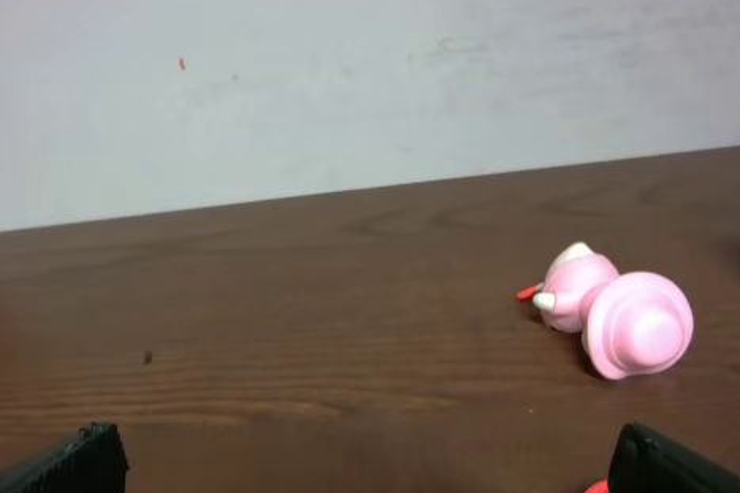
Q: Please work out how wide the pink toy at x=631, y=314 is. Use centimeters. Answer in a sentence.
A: The width across the pink toy at x=631, y=314 works out to 5.5 centimetres.
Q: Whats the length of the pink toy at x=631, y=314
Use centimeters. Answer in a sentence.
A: At its longest, the pink toy at x=631, y=314 measures roughly 9.7 centimetres.
